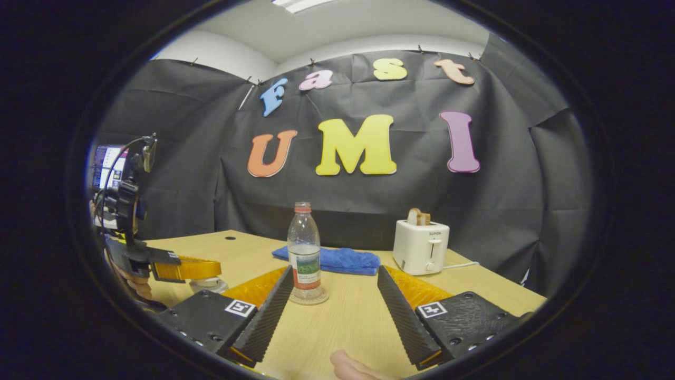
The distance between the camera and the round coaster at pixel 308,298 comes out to 29.4 centimetres.
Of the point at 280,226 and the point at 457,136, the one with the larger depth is the point at 280,226.
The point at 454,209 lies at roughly 55.5 centimetres from the camera.
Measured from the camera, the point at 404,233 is 48.7 centimetres away.
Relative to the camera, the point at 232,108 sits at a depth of 109.3 centimetres.
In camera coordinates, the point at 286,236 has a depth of 81.8 centimetres.
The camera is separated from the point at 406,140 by 63.2 centimetres.
